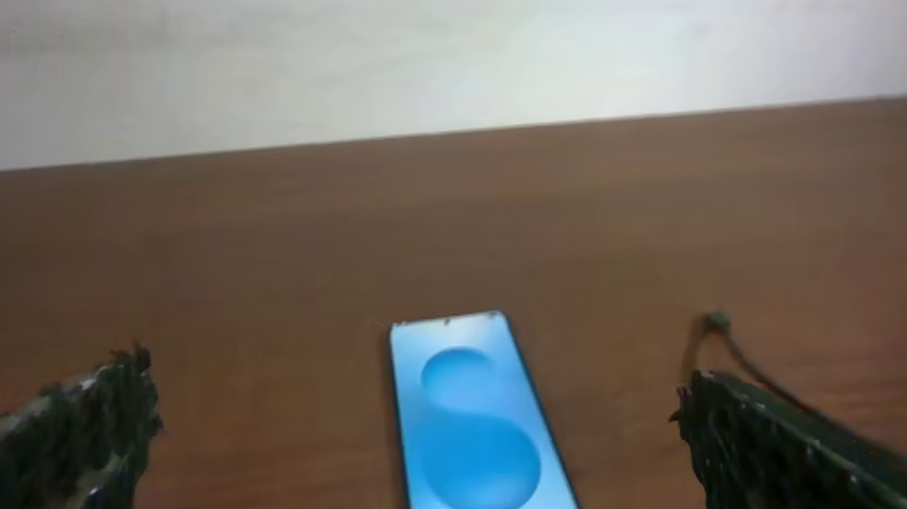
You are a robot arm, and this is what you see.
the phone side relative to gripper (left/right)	right
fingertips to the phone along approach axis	13 cm
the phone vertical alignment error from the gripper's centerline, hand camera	down: 17 cm
